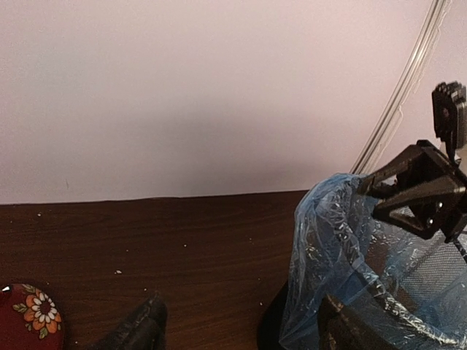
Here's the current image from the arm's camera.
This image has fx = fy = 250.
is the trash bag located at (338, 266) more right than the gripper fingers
yep
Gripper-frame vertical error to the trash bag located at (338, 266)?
down by 1.9 inches
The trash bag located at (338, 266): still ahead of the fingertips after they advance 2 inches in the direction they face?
yep
